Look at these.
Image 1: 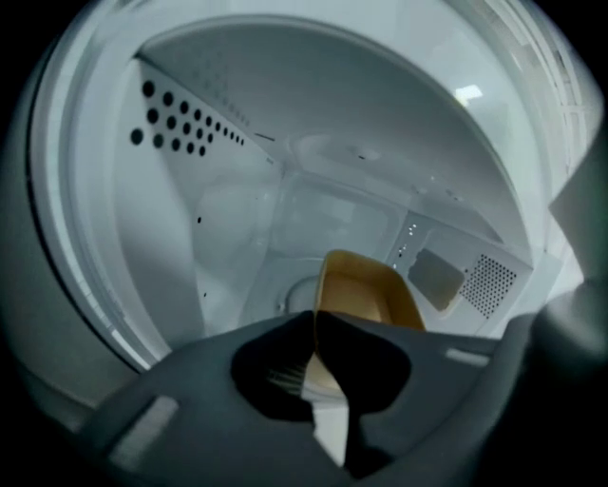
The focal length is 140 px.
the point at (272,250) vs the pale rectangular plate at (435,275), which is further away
the point at (272,250)
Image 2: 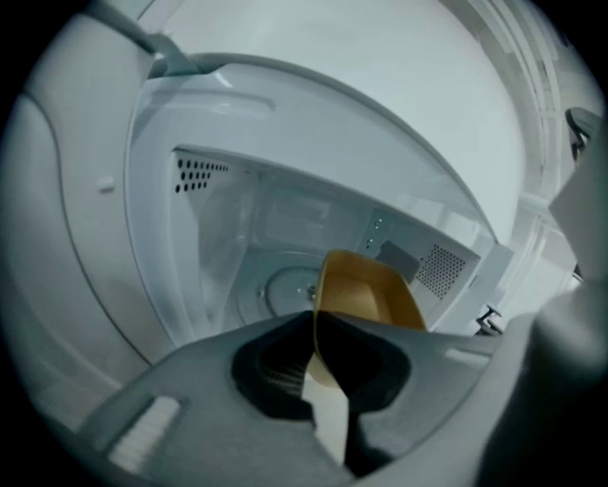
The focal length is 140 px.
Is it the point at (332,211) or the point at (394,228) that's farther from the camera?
the point at (332,211)
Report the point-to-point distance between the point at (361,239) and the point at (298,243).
roughly 18.0 cm
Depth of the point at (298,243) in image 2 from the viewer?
roughly 37.8 cm
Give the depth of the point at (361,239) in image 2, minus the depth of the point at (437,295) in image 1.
21.1 cm
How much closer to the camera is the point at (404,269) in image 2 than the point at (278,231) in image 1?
6.7 cm
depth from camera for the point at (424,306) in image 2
roughly 18.9 cm
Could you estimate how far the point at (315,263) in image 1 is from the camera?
roughly 31.9 cm
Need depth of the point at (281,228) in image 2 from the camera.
roughly 35.7 cm
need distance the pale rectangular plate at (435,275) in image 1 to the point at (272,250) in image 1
roughly 32.8 cm
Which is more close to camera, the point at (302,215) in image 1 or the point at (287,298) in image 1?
the point at (287,298) in image 1
